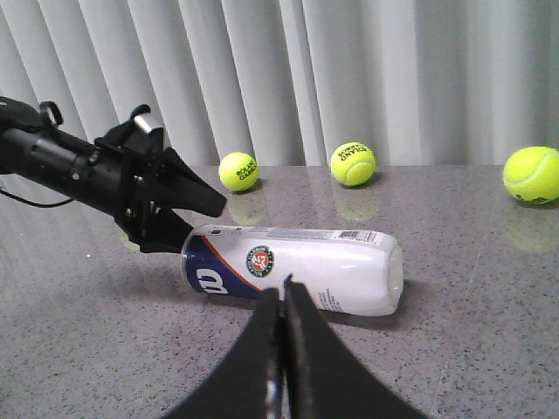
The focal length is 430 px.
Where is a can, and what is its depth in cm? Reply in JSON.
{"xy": [348, 268], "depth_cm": 35.2}
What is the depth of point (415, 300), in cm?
38.7
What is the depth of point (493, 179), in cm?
58.9
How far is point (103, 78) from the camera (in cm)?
99.6
